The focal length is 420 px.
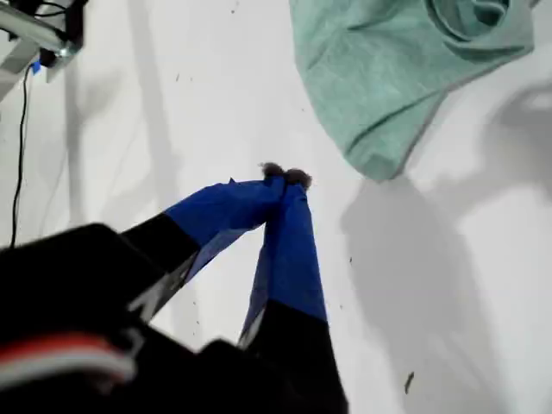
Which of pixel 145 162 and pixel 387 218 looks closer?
pixel 387 218

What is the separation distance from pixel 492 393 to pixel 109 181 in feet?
1.124

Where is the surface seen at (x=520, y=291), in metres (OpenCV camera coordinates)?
(0.125, 0.042, 0.215)

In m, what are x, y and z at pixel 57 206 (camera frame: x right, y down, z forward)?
(-0.224, -0.001, 0.443)

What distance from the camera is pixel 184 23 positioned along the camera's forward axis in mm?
358

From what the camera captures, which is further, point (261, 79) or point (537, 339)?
point (261, 79)

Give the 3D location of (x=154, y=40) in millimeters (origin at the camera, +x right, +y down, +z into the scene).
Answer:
(-105, -148, 377)

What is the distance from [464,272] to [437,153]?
6.7 cm

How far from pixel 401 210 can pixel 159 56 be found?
0.830 ft

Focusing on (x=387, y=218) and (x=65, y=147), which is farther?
(x=65, y=147)

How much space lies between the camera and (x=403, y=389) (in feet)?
0.801

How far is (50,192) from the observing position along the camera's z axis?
45.4 cm

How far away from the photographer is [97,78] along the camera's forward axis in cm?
42.3

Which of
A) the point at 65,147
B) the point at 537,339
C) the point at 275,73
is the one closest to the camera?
the point at 537,339

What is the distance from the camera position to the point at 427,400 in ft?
0.778

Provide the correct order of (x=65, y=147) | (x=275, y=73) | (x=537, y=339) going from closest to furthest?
(x=537, y=339)
(x=275, y=73)
(x=65, y=147)

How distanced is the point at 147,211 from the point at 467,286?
257 millimetres

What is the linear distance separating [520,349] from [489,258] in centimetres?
4.7

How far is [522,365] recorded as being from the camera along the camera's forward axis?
8.45 inches

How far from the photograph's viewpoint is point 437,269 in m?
0.237

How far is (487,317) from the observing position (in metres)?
0.224

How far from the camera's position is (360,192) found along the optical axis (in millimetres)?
263

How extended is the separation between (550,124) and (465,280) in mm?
89
